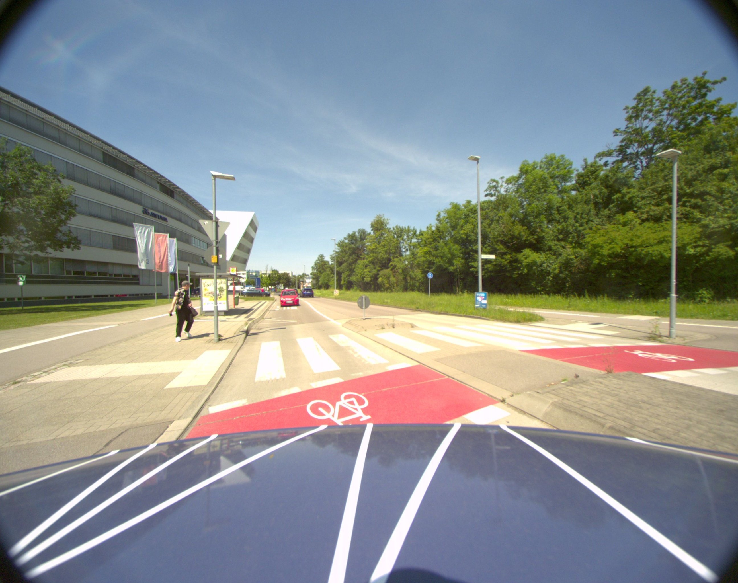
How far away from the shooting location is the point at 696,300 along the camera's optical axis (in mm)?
13557

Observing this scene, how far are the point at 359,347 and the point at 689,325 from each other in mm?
12529

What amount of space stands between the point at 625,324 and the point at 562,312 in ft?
14.3

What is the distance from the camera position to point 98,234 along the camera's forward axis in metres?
29.1

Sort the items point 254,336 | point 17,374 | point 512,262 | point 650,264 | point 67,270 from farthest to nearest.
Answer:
point 67,270, point 512,262, point 650,264, point 254,336, point 17,374

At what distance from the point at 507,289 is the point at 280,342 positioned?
2389cm

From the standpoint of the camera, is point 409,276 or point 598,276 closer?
point 598,276

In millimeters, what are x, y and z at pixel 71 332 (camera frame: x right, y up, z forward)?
(-11055, -1403, 9576)

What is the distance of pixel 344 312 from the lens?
1754 centimetres

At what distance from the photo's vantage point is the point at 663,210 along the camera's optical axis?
15.1 m

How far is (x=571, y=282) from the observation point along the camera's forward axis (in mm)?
18794

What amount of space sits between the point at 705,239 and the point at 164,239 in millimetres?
41105

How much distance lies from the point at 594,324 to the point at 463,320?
17.1ft

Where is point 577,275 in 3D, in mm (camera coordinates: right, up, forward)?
(14648, 1307, 18363)

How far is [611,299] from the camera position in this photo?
55.3ft

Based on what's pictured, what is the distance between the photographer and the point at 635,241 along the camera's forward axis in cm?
1408

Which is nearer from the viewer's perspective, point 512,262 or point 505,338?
point 505,338

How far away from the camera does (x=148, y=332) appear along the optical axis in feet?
31.4

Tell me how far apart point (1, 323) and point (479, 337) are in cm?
2032

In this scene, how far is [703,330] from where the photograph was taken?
8.85 m

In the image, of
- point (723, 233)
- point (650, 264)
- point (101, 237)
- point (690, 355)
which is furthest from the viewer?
point (101, 237)

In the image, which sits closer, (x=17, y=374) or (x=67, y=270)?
(x=17, y=374)

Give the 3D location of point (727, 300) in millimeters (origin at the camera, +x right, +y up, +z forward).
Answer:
(17755, -314, 12885)
